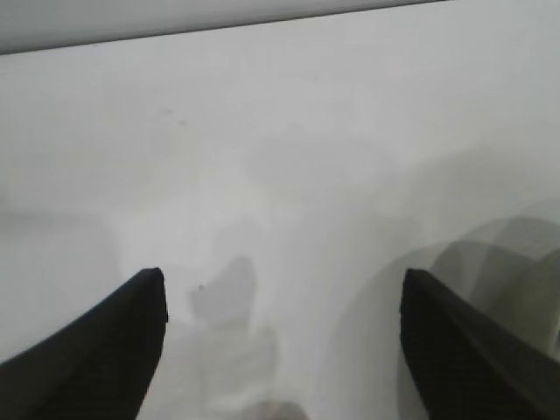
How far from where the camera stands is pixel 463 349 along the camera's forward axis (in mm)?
89

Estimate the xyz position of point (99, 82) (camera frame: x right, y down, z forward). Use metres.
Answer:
(-0.102, -0.064, 0.250)

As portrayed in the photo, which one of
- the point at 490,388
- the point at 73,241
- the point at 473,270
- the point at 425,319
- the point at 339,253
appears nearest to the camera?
the point at 490,388

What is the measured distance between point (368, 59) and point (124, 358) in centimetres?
27.5

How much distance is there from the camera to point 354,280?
0.275m

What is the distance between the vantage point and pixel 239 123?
0.896ft

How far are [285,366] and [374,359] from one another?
2.19 inches

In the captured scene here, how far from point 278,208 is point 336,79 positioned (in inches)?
3.99

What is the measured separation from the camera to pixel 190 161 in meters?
0.257

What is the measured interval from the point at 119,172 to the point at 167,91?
56 millimetres

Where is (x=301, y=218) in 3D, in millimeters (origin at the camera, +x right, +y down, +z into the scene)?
(10, 12, 273)

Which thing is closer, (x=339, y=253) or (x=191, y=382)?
(x=191, y=382)

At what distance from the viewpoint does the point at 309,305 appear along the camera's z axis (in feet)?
0.859

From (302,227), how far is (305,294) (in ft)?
0.128

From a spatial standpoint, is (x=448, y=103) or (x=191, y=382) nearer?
(x=191, y=382)

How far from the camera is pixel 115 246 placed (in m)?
0.234

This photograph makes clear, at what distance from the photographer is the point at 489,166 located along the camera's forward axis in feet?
1.095

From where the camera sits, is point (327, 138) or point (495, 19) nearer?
point (327, 138)

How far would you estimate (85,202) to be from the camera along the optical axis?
233 millimetres

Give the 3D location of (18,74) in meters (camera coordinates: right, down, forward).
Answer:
(-0.139, -0.064, 0.237)

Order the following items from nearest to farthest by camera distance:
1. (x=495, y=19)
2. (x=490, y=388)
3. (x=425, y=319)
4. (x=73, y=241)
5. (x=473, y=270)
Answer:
(x=490, y=388) → (x=425, y=319) → (x=73, y=241) → (x=473, y=270) → (x=495, y=19)

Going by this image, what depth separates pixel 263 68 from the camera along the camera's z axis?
11.34 inches

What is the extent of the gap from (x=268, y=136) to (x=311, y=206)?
2.02 inches
